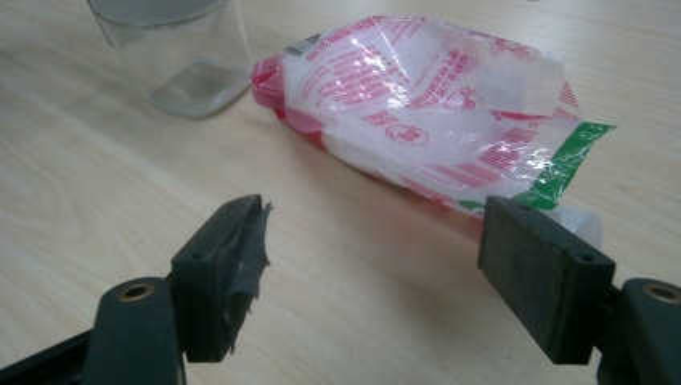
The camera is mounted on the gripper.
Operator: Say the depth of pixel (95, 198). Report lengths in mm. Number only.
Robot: 203
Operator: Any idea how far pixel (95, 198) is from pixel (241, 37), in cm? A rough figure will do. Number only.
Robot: 14
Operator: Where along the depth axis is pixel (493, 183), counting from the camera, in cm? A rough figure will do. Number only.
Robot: 13
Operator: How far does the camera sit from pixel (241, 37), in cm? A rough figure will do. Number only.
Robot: 25
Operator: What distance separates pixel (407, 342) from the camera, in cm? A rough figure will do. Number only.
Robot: 15
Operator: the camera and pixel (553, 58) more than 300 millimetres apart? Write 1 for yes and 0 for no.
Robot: 0
